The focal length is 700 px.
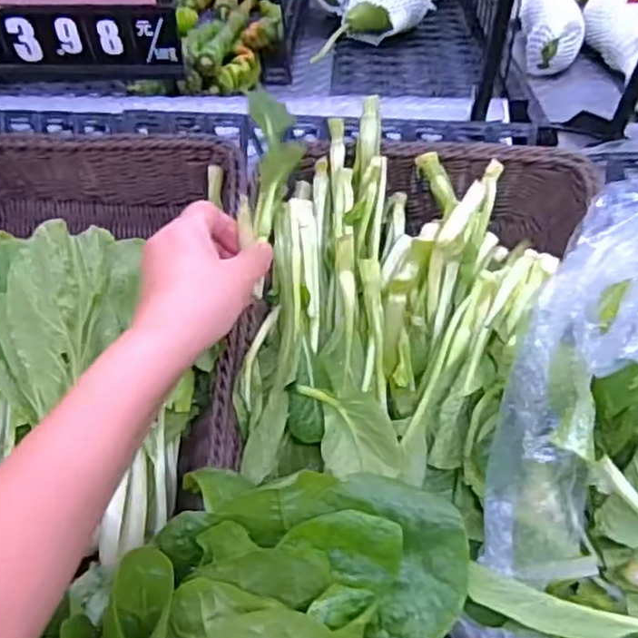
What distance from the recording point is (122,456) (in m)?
0.358

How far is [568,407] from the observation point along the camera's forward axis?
1.484ft

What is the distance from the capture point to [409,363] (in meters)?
0.554

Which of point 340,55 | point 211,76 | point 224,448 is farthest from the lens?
point 340,55

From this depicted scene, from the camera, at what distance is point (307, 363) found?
55.3 cm

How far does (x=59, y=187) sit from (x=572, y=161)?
1.526ft

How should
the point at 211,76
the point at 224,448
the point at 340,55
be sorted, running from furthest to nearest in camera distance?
the point at 340,55 → the point at 211,76 → the point at 224,448

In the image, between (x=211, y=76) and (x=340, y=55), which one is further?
(x=340, y=55)

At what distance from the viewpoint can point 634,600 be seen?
46.6 centimetres

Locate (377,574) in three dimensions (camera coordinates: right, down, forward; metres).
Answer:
(0.035, 0.161, 0.430)

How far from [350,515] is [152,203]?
0.379m

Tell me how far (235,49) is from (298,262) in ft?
1.509

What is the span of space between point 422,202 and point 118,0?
34.1 centimetres

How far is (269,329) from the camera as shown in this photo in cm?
59.3

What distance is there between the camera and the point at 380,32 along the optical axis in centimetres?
100.7

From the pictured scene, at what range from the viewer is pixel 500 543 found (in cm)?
47.1

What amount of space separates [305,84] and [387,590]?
0.670 meters

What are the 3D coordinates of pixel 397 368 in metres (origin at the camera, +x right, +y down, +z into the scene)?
(0.061, 0.040, 0.555)

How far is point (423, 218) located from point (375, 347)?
6.01 inches

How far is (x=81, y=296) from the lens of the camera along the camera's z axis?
498mm

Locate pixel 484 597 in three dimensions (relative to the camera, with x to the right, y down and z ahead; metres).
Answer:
(0.102, 0.175, 0.434)

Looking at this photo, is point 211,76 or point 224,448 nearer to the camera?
point 224,448
